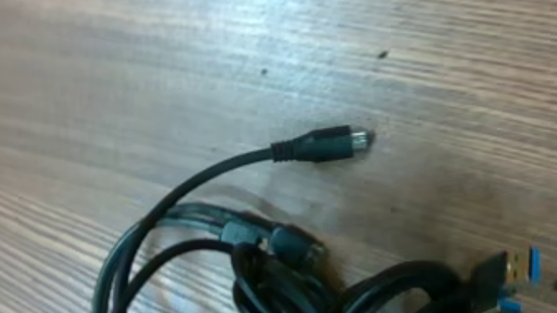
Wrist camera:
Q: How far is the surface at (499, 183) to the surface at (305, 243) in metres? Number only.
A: 0.097
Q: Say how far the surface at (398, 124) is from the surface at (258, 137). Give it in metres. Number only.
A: 0.075
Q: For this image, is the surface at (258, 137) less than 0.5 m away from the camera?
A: Yes
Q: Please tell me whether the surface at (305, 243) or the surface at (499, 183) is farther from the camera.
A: surface at (305, 243)
